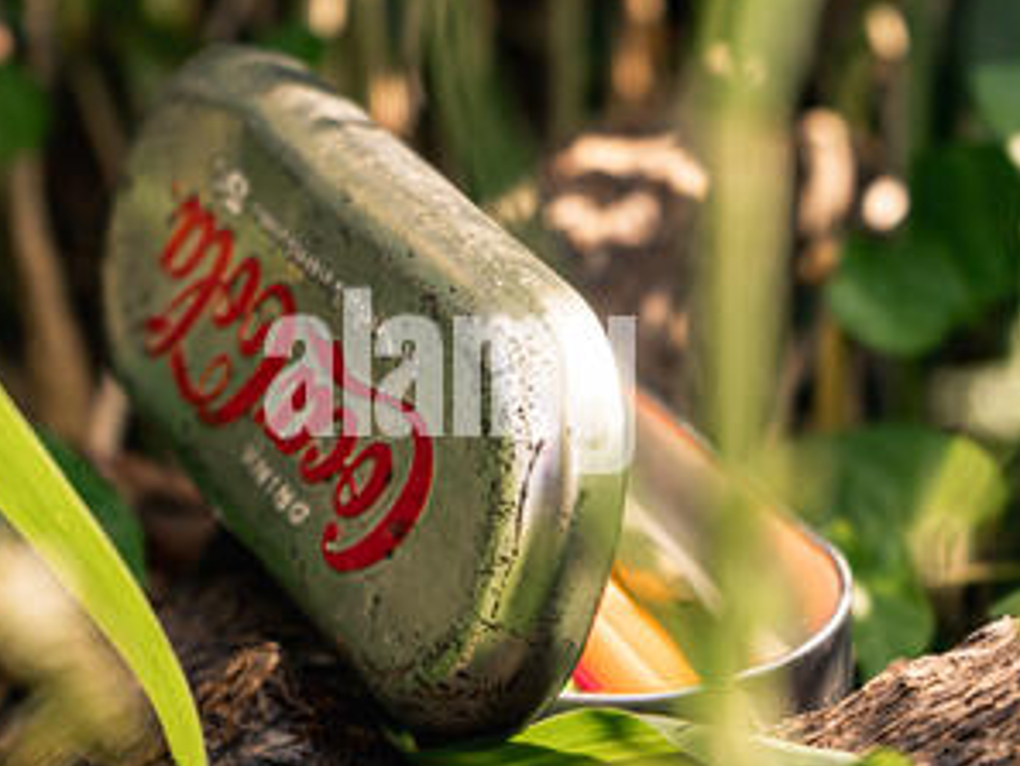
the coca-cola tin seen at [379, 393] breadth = 0.059 m
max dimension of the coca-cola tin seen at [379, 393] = 0.110 m
